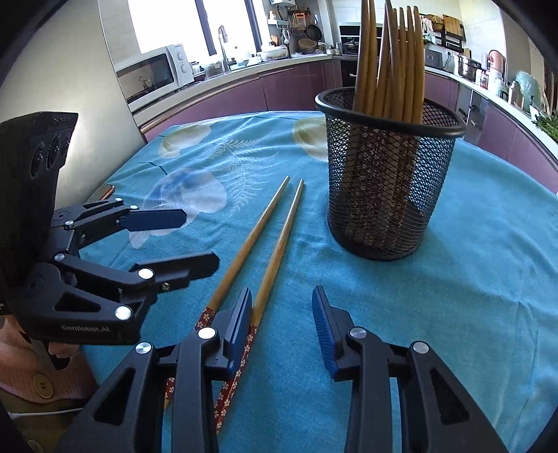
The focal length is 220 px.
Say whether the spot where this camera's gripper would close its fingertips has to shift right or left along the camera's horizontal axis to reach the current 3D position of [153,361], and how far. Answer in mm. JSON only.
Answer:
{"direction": "left", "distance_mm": 46}

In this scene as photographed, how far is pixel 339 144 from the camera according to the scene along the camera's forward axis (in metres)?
0.103

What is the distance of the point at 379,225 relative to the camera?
0.120 meters

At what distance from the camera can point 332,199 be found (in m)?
0.144

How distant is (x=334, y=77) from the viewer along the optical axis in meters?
1.737

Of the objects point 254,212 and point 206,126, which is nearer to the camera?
point 254,212

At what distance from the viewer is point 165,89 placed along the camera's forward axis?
66.5cm

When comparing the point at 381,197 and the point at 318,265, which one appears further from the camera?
the point at 318,265

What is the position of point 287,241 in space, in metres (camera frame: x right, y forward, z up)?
(0.005, 0.164, 0.000)

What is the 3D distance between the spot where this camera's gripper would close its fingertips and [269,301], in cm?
1.0

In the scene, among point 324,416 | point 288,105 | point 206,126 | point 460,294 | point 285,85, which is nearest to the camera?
point 324,416

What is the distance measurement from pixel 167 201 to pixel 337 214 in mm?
199

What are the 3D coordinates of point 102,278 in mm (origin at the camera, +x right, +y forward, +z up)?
(-87, 76, -18)

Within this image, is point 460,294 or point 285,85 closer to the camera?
point 460,294

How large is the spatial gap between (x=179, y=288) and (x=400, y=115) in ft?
0.564

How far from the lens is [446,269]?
120mm

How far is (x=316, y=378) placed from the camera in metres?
0.098

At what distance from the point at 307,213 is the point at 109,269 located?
0.493 ft

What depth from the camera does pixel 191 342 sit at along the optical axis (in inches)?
2.63

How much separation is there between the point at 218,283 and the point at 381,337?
11.5 cm

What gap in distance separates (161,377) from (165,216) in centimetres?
13.7

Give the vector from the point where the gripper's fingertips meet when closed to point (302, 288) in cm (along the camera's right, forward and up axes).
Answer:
(1.3, 0.7, 0.6)

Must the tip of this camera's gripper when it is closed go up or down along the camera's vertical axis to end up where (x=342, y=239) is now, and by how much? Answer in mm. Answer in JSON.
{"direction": "up", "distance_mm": 38}

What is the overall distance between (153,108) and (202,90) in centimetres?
23.5

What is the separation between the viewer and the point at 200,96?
65.6cm

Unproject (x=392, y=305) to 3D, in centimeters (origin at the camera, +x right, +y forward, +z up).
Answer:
(6.9, 11.6, -4.0)

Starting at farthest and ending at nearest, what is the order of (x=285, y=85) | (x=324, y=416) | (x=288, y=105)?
(x=288, y=105)
(x=285, y=85)
(x=324, y=416)
